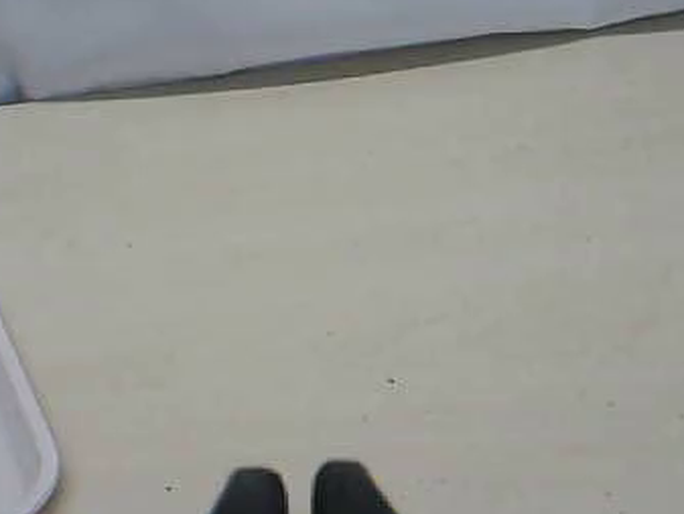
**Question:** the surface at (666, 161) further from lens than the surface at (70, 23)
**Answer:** No

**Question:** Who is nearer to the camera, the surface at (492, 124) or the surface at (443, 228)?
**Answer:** That would be the surface at (443, 228).

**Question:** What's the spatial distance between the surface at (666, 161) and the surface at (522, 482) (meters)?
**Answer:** Close to 0.231 metres.

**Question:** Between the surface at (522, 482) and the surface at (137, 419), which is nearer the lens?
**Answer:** The closer one is the surface at (522, 482).

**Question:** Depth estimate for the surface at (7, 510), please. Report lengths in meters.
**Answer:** The surface at (7, 510) sits about 0.373 metres away.

